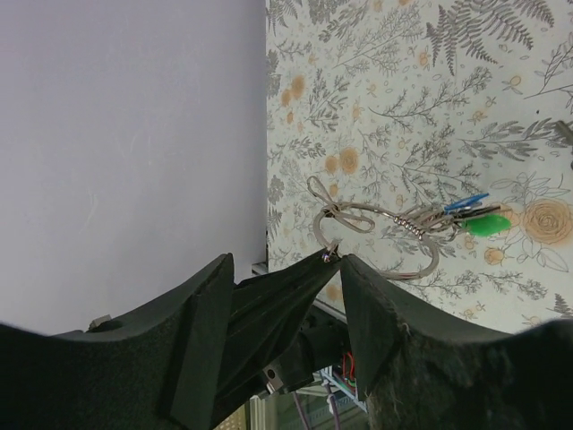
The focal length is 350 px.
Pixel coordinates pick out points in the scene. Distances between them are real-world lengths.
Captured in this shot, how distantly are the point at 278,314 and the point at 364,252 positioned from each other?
1.072 feet

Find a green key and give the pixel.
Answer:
(488,225)

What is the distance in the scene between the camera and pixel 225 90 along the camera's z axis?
71.4cm

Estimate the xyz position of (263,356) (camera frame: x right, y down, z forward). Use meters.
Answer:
(-0.016, 0.083, 0.209)

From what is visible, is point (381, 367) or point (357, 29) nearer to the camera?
point (381, 367)

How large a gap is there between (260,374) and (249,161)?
1.933 feet

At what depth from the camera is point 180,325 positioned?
0.08 meters

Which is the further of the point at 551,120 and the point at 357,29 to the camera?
the point at 357,29

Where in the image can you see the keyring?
(385,235)

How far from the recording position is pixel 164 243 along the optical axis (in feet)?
2.28

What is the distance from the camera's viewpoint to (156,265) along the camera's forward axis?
694mm

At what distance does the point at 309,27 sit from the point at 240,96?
22.9cm

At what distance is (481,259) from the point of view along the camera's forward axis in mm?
349

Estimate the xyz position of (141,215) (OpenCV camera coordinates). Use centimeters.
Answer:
(-28.1, -0.7, 66.5)

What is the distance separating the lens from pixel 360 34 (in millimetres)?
460

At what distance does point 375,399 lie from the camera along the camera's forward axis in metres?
0.09

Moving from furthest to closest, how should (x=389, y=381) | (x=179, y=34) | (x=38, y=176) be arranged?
1. (x=179, y=34)
2. (x=38, y=176)
3. (x=389, y=381)

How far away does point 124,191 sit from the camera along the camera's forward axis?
642 millimetres

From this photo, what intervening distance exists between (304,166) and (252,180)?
21.0 cm
